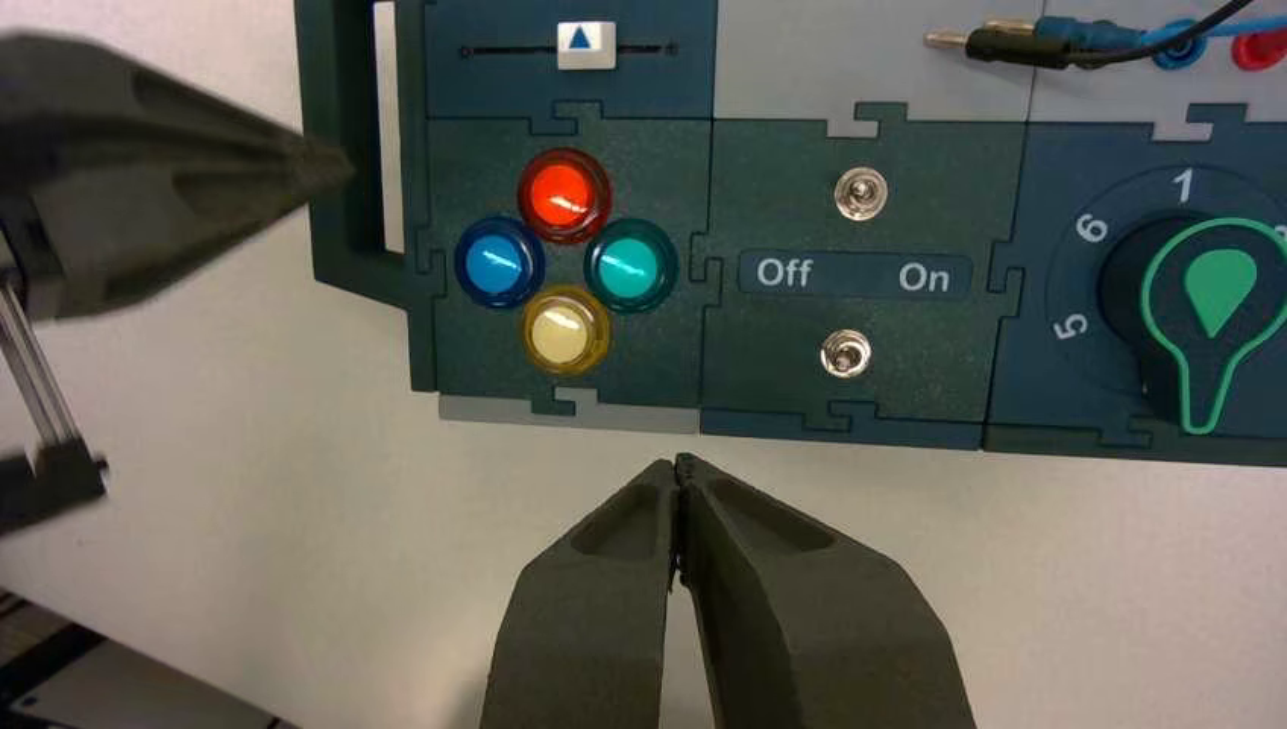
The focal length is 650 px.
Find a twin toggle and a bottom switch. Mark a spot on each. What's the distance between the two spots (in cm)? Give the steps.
Twin toggle: at (861, 192), depth ≈ 21.2 cm
Bottom switch: at (844, 354), depth ≈ 22.3 cm
Offset across the image ≈ 5.3 cm
Depth offset = 22.3 − 21.2 = 1.1 cm
Distance = √(offset across the image² + depth offset²) = √(5.3² + 1.1²) = 5.4 cm
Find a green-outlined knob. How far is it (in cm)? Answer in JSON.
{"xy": [1216, 304], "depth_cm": 18.7}
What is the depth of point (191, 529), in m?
0.380
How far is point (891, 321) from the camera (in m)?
0.220
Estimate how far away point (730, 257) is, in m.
0.222
